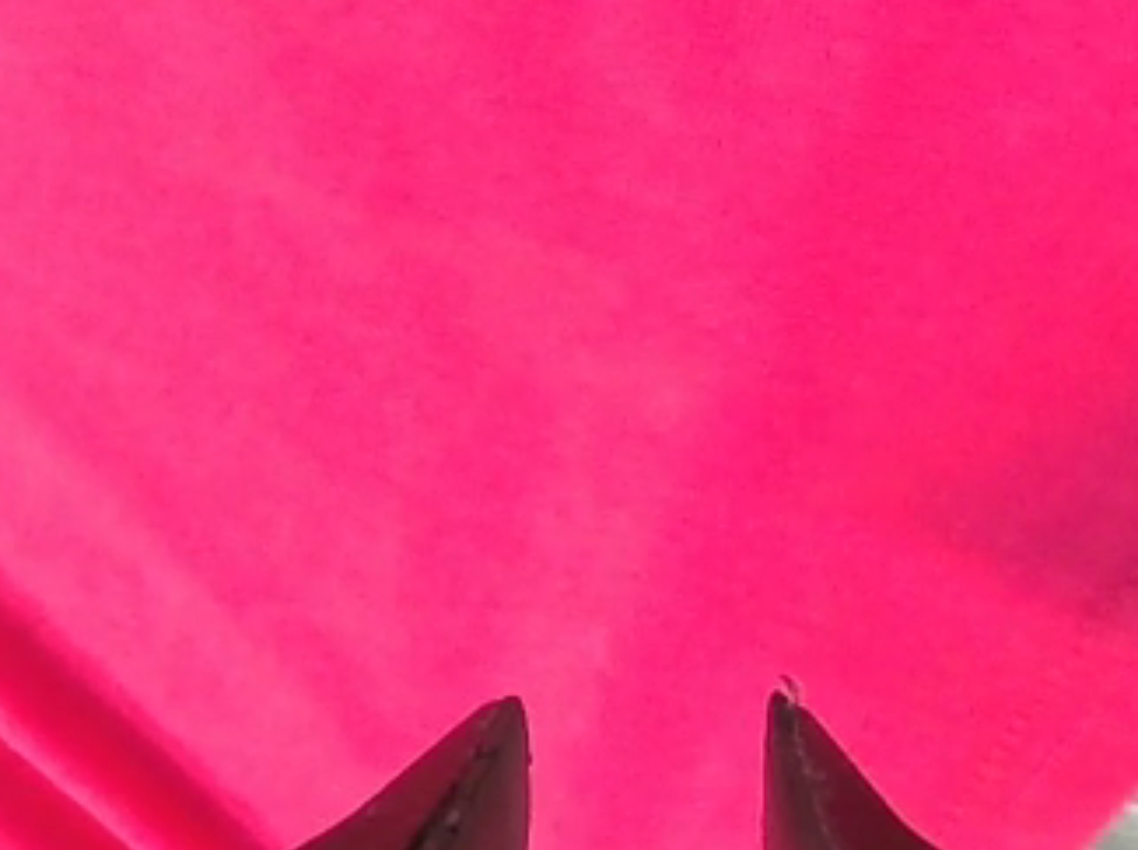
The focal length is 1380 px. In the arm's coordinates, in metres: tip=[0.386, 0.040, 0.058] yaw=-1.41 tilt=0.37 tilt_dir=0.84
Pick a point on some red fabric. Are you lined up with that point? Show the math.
Red fabric: pixel (236, 257)
Spot straight below the gripper: (733, 522)
Offset right in the image ≈ -0.067 m
Offset up in the image ≈ 0.032 m
Image right, in the arm's axes = (cos(yaw), sin(yaw)) = (cos(-1.41), sin(-1.41)) = (0.160, -0.987)
Image up, in the arm's axes = (-sin(yaw), cos(yaw)) = (0.987, 0.160)
Move = offset right × image right + offset up × image up = -0.067 × (0.160, -0.987) + 0.032 × (0.987, 0.160) = (0.021, 0.071) m
Goal = tip + move = (0.386, 0.040) + (0.021, 0.071) = (0.407, 0.111) m
Length of the move = √(0.021² + 0.071²) = 0.074 m
Lined up (within 0.02 m)? 0.074 ≥ 0.02, so no
